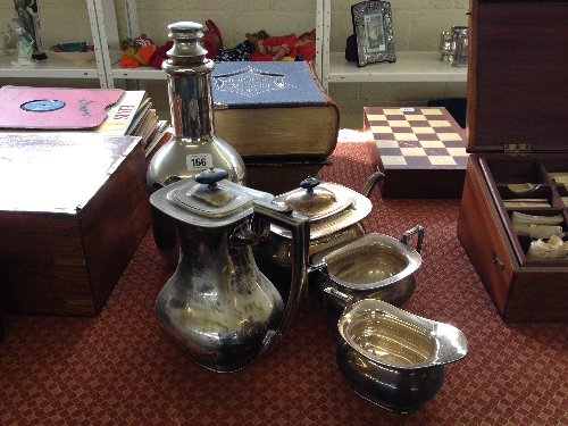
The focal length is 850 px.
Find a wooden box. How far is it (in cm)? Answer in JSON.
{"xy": [416, 151], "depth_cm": 161.6}
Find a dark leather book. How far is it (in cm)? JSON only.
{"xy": [274, 109], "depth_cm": 141.8}
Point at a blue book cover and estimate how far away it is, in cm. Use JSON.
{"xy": [266, 85], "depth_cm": 153.6}
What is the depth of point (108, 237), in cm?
127.4
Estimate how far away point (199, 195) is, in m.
1.07
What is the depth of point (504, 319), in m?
1.23
